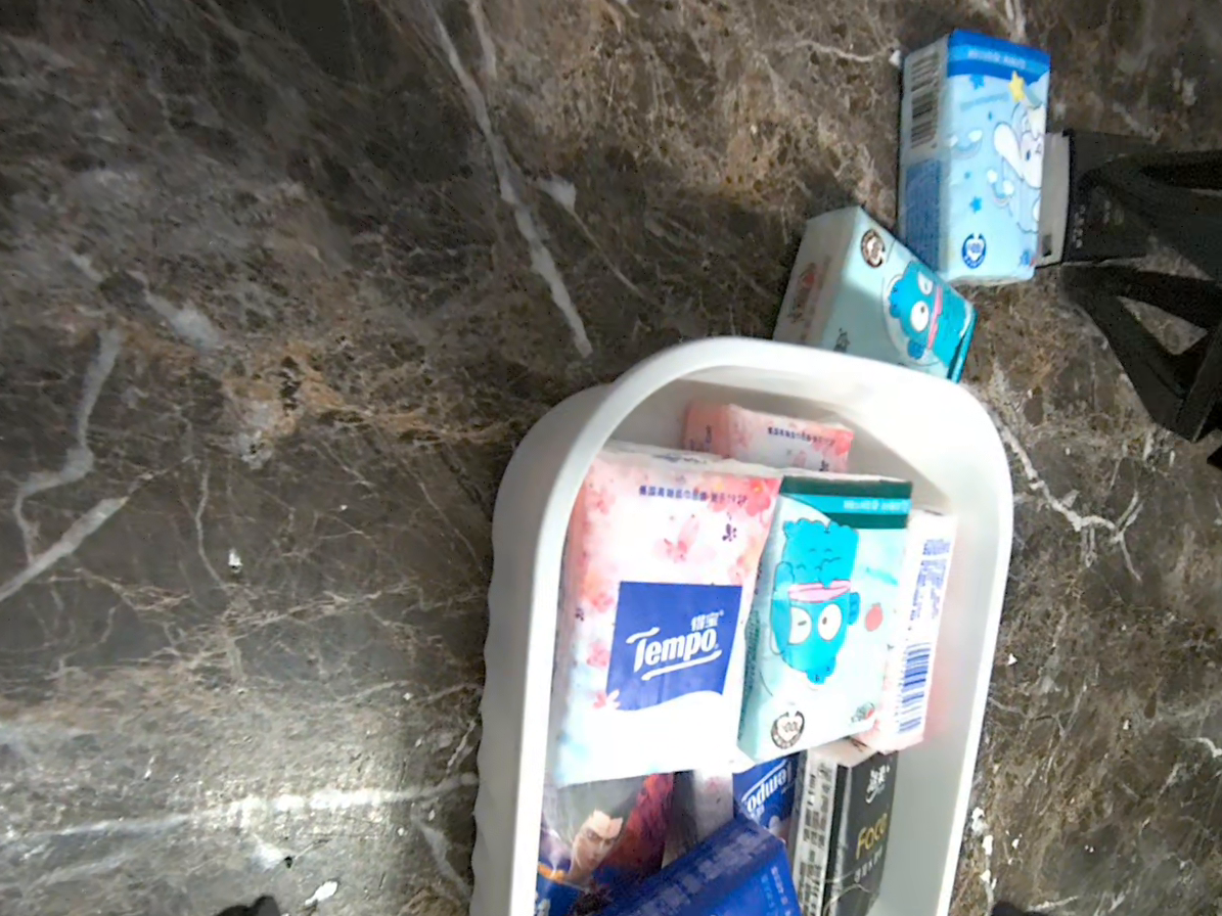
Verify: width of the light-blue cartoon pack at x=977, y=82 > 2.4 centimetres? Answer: yes
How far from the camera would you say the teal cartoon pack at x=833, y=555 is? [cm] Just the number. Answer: 18.2
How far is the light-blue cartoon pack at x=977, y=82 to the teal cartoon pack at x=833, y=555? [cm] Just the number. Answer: 16.7
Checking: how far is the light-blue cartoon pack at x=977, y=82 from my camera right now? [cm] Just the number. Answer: 23.0
